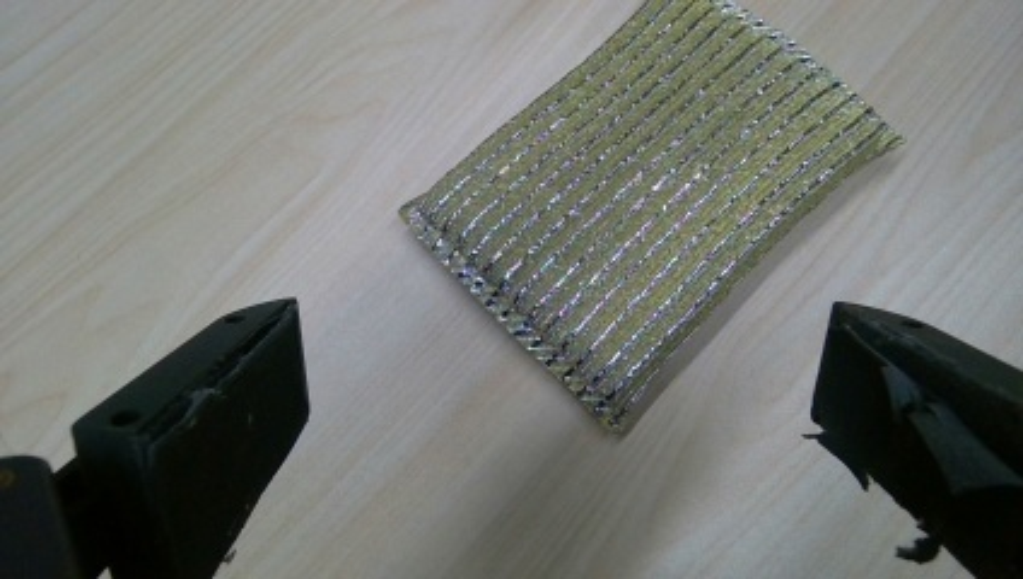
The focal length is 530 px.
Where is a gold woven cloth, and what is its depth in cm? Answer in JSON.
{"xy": [601, 220], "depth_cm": 16.4}
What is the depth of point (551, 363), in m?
0.16
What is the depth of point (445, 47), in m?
0.20
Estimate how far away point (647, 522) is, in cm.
14.7
